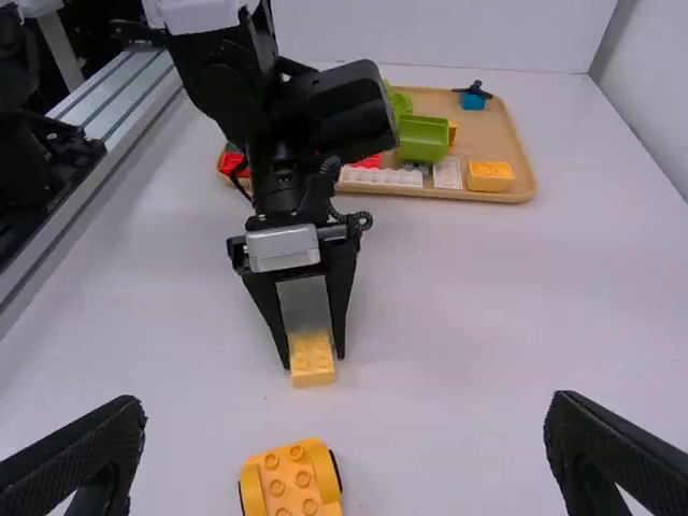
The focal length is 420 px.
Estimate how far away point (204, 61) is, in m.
0.27
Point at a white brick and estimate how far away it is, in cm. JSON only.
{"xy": [382, 178], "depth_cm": 48.5}
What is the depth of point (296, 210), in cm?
28.5
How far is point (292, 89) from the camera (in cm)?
30.4
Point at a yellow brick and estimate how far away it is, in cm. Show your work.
Position in the image: (490, 176)
Edges: (466, 176), (514, 176)
Span in the image = 514 - 466 = 48 px
Actual span: about 5.3 cm
Distance from the camera = focal length * actual span / span in the image = 420 * 5.3 / 48 = 46.4 cm
